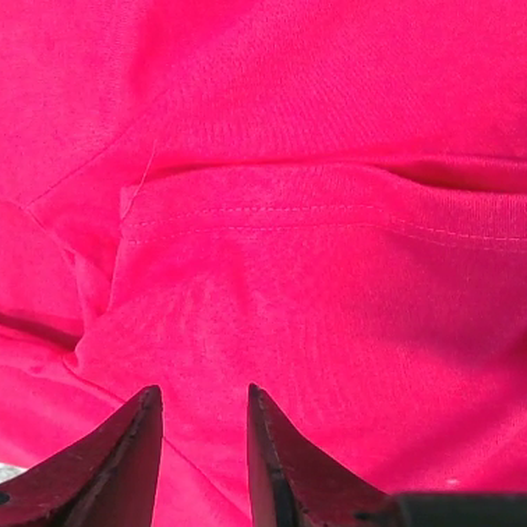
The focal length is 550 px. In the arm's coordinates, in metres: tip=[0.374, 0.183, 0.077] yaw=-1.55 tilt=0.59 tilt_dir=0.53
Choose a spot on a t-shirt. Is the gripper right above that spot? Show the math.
T-shirt: at (45, 208)
Where the gripper would land: (252, 334)
Error right in the picture ≈ -0.077 m
Error up in the picture ≈ 0.042 m
Picture right, in the arm's axes = (cos(yaw), sin(yaw)) = (cos(-1.55), sin(-1.55)) = (0.021, -1.000)
Picture up, in the arm's axes = (-sin(yaw), cos(yaw)) = (1.000, 0.021)
Move = error right · picture right + error up · picture up = -0.077 · (0.021, -1.000) + 0.042 · (1.000, 0.021) = (0.040, 0.078) m
Target = tip + move = (0.374, 0.183) + (0.040, 0.078) = (0.414, 0.261) m
Length of the move = √(0.040² + 0.078²) = 0.088 m
Lined up (within 0.02 m)? 0.088 ≥ 0.02, so no
